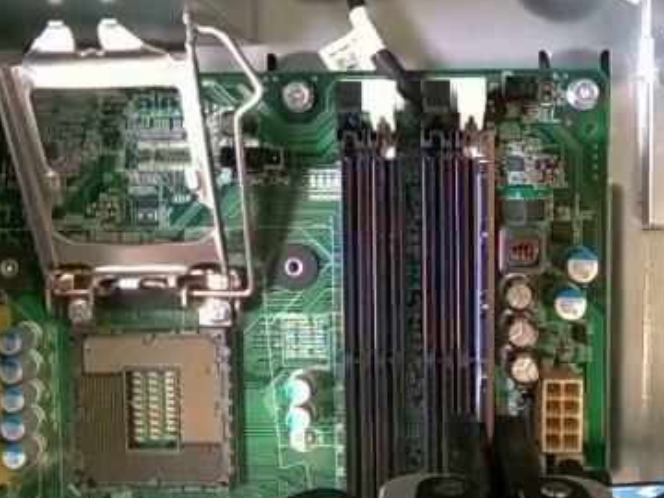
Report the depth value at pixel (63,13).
~164 mm
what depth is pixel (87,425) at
~199 mm
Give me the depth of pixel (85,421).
~199 mm
